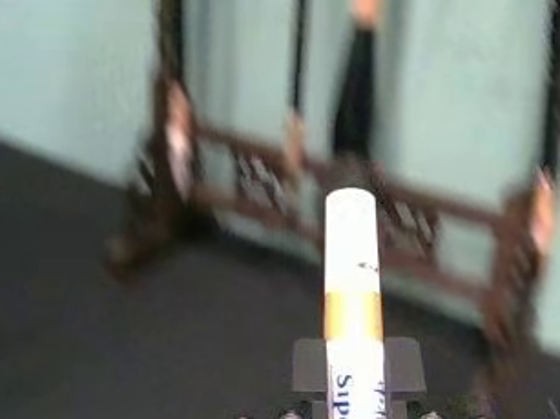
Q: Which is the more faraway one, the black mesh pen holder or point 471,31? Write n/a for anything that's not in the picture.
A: n/a
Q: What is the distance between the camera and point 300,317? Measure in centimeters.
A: 46.1
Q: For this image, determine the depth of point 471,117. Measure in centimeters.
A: 41.5
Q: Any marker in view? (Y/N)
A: Y
